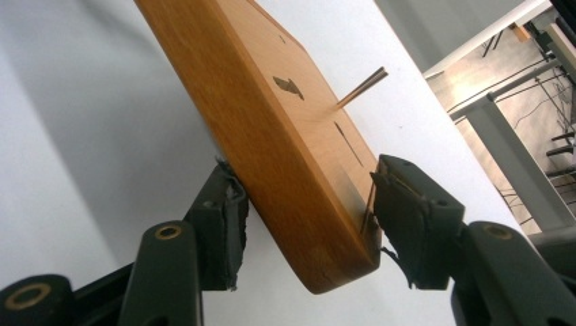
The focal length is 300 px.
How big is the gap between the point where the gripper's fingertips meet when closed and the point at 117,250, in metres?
0.092

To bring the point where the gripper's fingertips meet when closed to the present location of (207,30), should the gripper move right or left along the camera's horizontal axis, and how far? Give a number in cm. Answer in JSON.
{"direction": "left", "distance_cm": 3.0}

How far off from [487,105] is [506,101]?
185.0 centimetres

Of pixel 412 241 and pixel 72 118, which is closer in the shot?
pixel 412 241

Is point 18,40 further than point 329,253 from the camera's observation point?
Yes

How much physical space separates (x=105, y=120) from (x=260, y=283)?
11.7cm

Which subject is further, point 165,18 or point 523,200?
point 523,200

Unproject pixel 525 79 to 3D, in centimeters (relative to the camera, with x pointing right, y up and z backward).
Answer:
(108.9, 38.2, -134.3)

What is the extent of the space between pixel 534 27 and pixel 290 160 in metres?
6.253

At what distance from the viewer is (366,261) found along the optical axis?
0.251 ft

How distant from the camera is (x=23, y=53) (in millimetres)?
140

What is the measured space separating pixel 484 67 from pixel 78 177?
3.841 metres

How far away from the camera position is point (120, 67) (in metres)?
0.164

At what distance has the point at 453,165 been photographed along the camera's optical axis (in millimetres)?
344

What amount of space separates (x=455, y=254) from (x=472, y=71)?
132.63 inches

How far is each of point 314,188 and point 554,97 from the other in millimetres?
5100

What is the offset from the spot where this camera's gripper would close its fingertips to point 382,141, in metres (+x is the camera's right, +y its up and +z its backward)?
(0.082, 0.026, -0.170)

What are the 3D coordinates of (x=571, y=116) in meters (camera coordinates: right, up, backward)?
(3.398, 0.557, -3.518)

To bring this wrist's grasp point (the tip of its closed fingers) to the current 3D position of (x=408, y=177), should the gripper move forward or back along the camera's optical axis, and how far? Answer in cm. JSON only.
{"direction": "back", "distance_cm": 2.7}

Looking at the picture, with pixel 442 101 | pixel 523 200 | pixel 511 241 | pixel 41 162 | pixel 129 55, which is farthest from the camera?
pixel 442 101

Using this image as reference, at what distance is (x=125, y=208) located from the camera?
0.454 ft

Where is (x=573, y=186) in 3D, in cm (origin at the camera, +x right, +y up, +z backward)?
(294.7, -24.9, -302.2)

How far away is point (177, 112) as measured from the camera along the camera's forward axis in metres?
0.174

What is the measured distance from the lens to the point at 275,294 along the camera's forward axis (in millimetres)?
162

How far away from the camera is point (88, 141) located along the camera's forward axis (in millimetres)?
141

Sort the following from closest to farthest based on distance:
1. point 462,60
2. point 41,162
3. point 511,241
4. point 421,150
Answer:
point 511,241 → point 41,162 → point 421,150 → point 462,60

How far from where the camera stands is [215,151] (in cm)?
17.8
